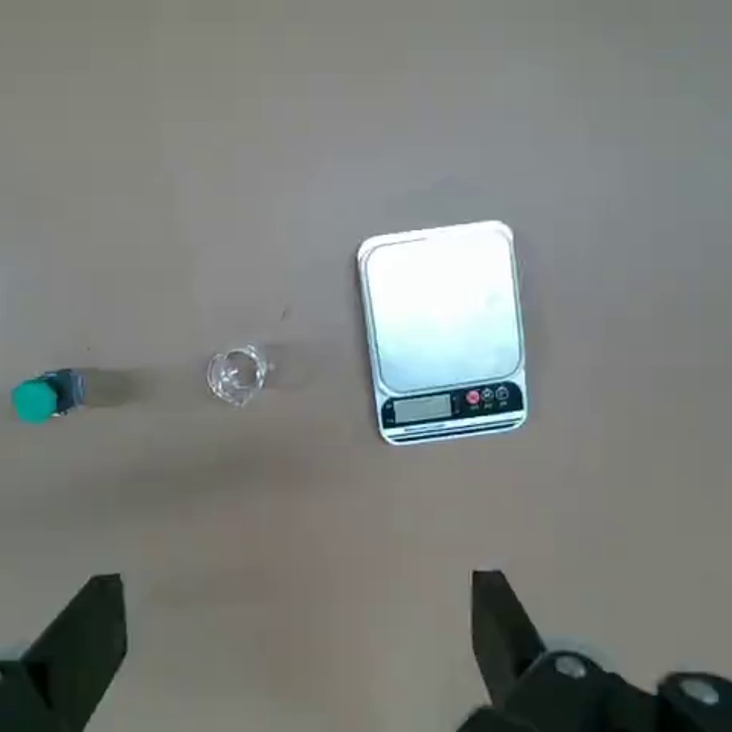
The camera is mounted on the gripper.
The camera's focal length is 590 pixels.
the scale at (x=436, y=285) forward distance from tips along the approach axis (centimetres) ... 40.3
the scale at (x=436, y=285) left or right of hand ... right
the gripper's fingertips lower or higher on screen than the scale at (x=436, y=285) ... lower
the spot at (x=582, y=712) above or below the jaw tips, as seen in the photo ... below
